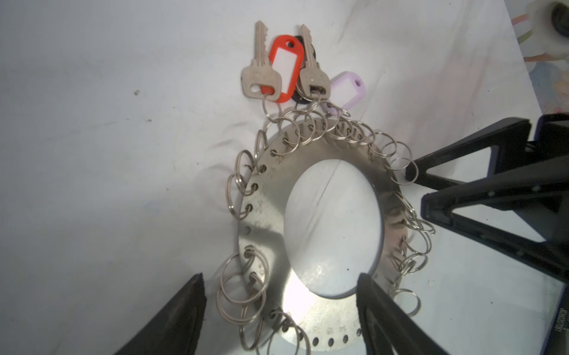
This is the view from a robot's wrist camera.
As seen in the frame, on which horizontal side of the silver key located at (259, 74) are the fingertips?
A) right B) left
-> A
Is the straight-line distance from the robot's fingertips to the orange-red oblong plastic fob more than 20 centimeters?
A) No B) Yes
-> A
